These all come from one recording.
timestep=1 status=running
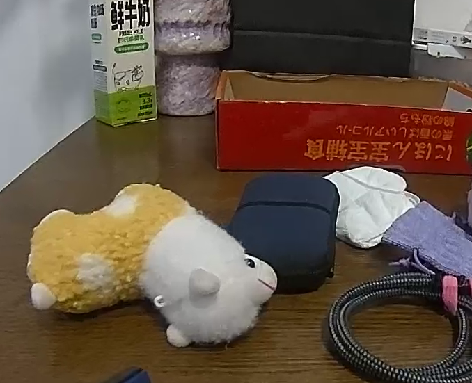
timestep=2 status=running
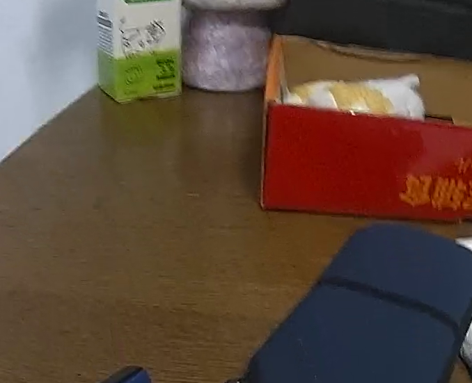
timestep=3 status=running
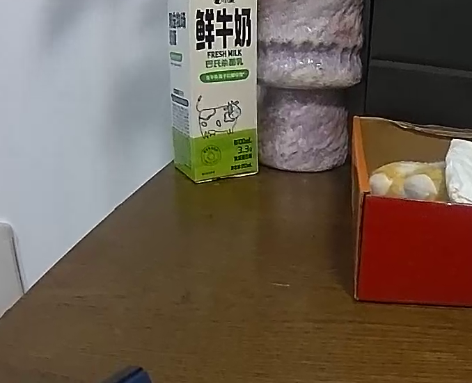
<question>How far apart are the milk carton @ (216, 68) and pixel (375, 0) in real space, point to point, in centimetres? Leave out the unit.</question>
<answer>17.3</answer>
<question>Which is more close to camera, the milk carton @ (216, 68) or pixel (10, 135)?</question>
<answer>milk carton @ (216, 68)</answer>
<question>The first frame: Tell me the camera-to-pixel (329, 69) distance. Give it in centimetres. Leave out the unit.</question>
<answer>72.8</answer>
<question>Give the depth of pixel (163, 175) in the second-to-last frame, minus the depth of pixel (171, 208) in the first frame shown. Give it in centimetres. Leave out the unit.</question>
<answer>8.4</answer>
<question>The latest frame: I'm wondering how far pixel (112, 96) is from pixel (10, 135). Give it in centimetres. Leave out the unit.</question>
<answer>20.8</answer>
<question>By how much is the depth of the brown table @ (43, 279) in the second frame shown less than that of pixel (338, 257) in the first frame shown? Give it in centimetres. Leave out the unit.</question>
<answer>8.4</answer>
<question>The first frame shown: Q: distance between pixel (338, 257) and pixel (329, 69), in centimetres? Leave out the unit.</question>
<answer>44.3</answer>
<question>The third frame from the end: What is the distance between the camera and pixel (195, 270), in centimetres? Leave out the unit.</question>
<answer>24.7</answer>
